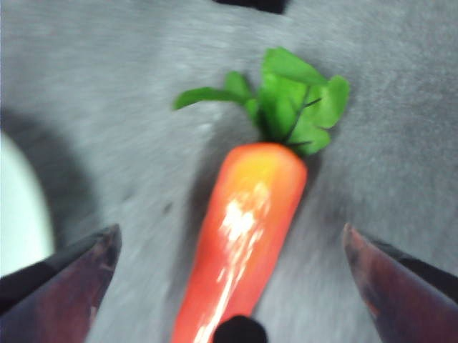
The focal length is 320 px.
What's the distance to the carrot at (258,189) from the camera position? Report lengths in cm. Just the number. 13.4
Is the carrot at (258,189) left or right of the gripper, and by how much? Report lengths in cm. 1.0 right
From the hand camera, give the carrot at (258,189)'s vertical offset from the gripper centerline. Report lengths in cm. 1.7 up
